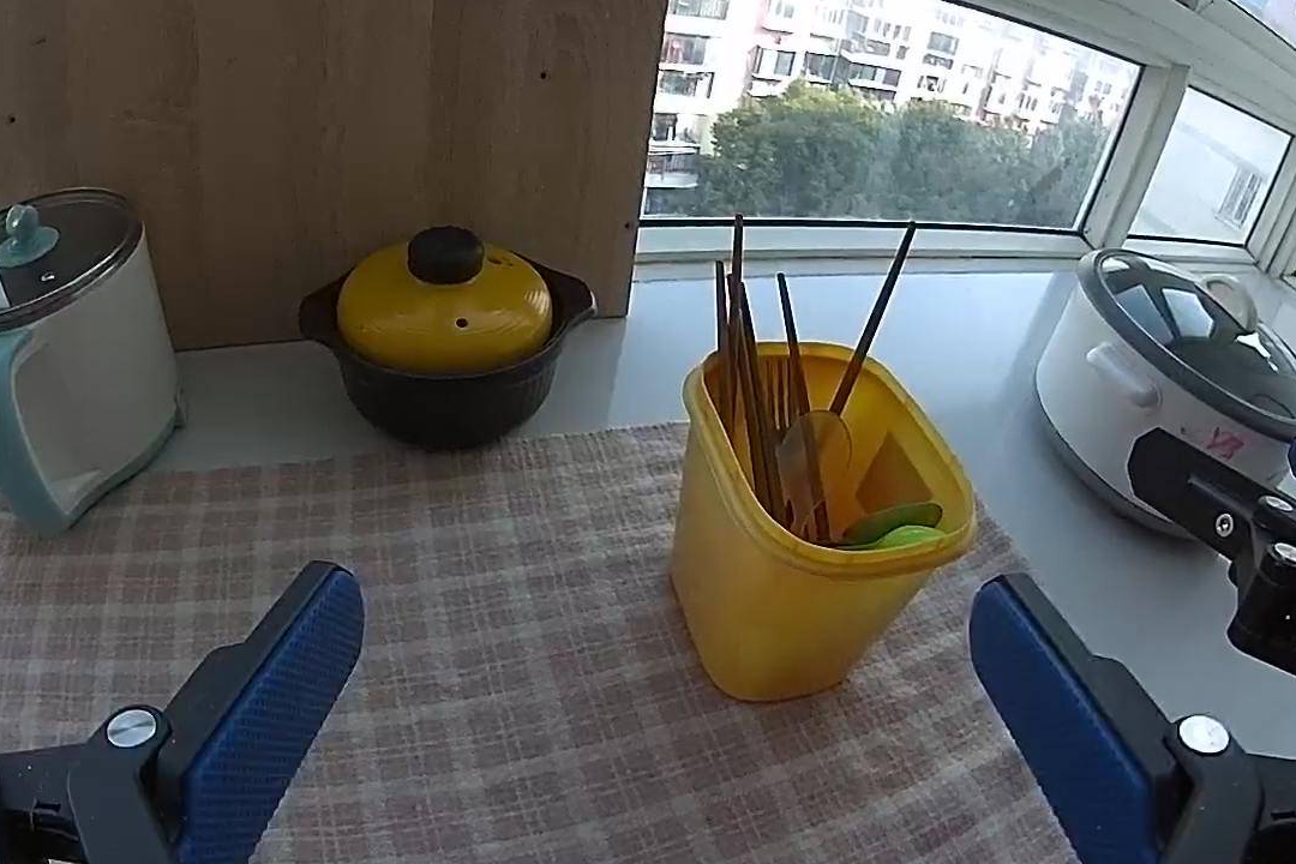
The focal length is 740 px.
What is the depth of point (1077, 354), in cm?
53.1
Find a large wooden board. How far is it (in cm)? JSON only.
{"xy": [319, 31], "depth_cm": 43.0}
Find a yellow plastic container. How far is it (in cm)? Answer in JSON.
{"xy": [779, 611], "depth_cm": 30.2}
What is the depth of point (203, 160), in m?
0.442
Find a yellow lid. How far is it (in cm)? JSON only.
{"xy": [439, 303], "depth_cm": 44.1}
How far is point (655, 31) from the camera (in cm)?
51.8
